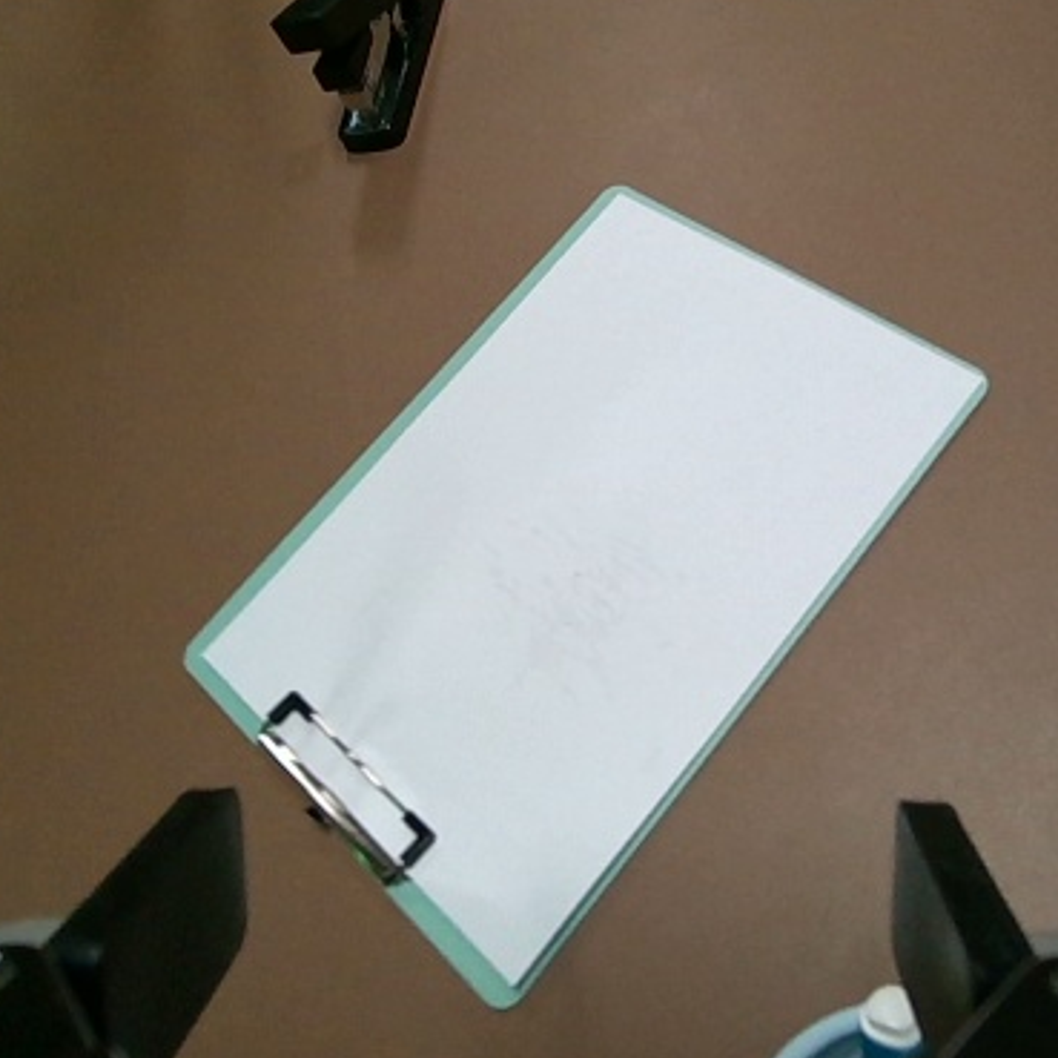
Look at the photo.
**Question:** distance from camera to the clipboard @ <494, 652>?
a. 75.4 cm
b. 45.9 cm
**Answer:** b.

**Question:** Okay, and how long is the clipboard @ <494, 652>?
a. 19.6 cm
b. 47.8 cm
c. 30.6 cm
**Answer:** c.

